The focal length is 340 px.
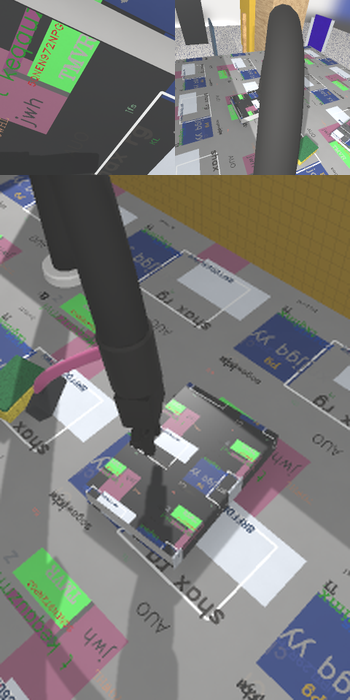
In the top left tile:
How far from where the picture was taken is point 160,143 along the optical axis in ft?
0.471

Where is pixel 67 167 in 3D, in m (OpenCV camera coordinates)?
(-0.009, 0.037, 0.156)

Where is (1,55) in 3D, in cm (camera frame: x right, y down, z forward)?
(-3.0, -1.1, 12.1)

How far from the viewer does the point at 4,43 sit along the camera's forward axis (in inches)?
4.65

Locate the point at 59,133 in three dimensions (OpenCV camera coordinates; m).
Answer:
(-0.012, 0.019, 0.143)

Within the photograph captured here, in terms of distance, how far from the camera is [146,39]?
0.454 feet

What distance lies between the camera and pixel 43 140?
0.146 meters

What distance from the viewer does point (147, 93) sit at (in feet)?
0.419

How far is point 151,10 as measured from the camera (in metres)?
0.145

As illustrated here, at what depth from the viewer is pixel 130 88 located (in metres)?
0.127

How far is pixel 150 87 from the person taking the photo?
4.96 inches

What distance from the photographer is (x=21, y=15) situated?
0.367 feet
